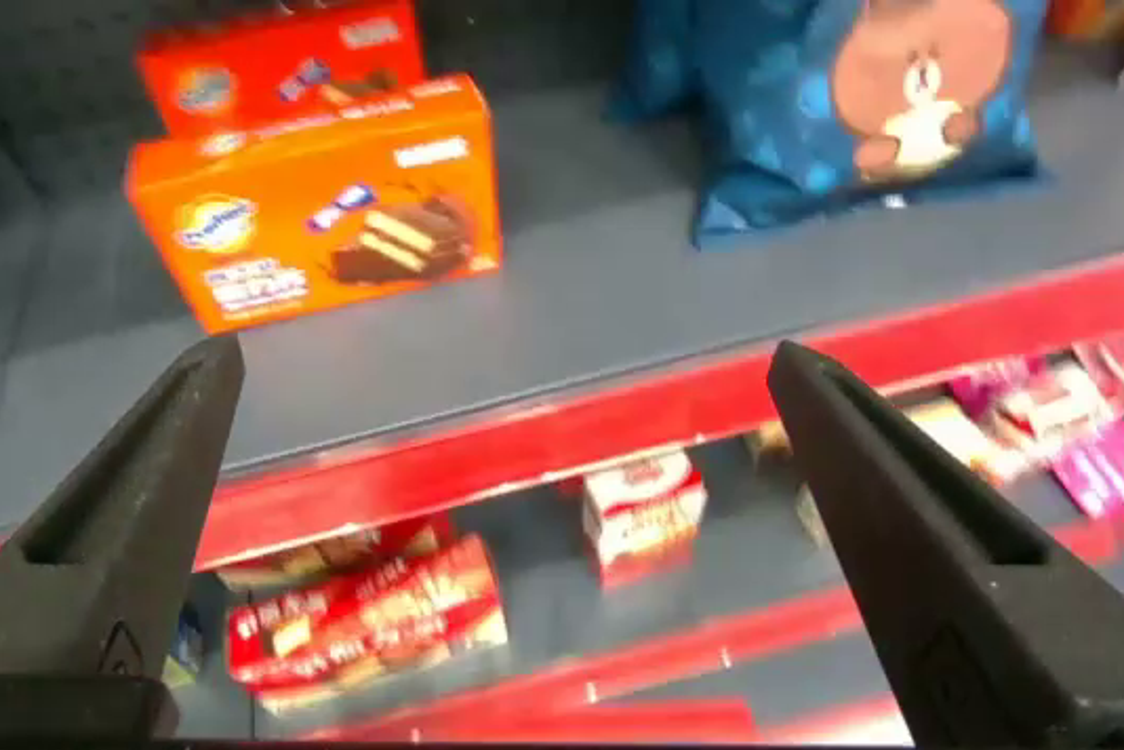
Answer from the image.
In image terms, the vertical direction the orange box at (x=323, y=211) must move to reach the blue bag at (x=866, y=91) is up.
Sliding the blue bag at (x=866, y=91) over to the grey shelf board at (x=607, y=304) would move it in the image in this vertical direction: down.
The orange box at (x=323, y=211), as compared with the blue bag at (x=866, y=91), is found further to the left in the image.
From the camera's view, relative to the orange box at (x=323, y=211), the grey shelf board at (x=607, y=304) is on the right.
